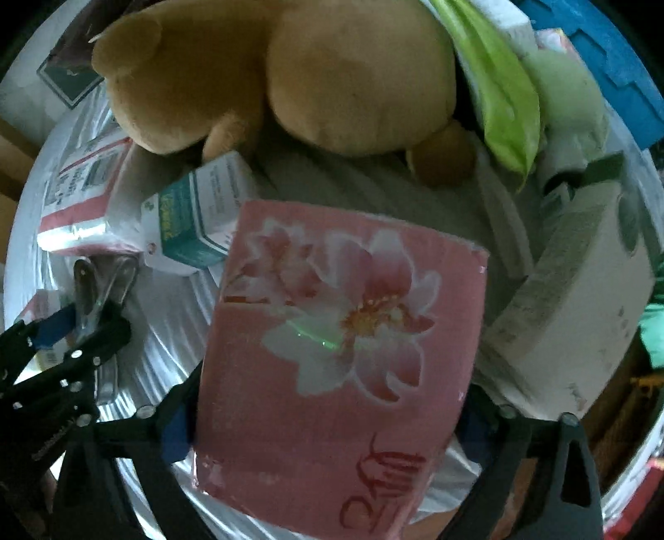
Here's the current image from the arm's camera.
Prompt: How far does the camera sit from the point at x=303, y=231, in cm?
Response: 7.8

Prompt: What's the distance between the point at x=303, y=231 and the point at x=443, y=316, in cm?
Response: 5.1

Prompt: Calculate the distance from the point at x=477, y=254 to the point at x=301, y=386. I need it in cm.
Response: 7.0

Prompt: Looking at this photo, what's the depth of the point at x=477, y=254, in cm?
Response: 7.5

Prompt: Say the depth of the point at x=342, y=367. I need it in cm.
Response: 7.0

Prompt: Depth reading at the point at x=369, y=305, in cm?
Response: 7.3

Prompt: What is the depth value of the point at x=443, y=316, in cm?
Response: 7.2

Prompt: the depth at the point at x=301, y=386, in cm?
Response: 6.9

